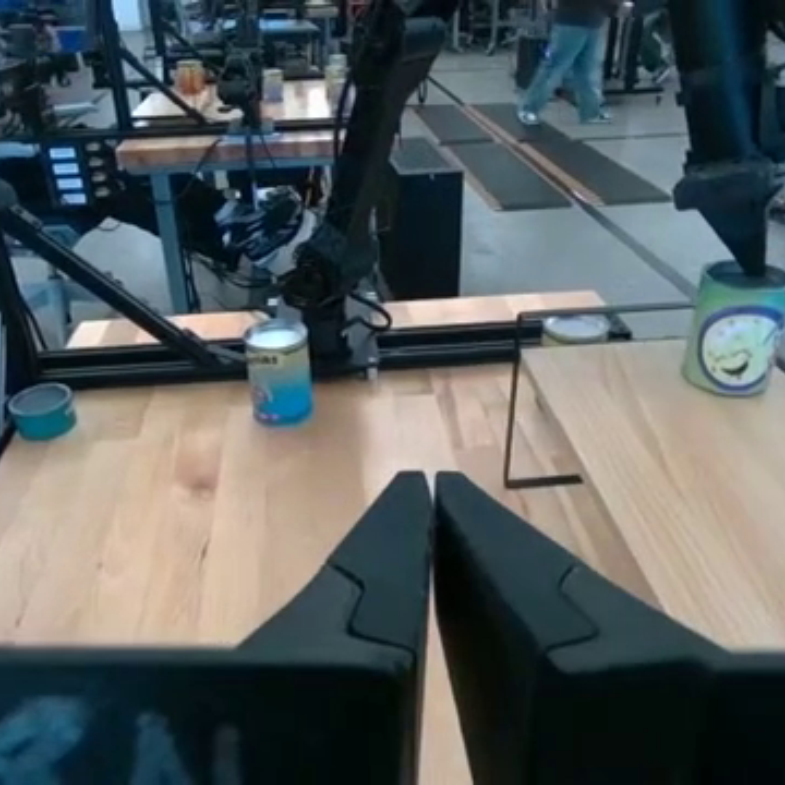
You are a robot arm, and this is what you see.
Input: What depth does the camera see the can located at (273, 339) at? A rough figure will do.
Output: about 74 cm
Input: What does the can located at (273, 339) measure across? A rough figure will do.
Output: about 6 cm
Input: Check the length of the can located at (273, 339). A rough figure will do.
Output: about 11 cm
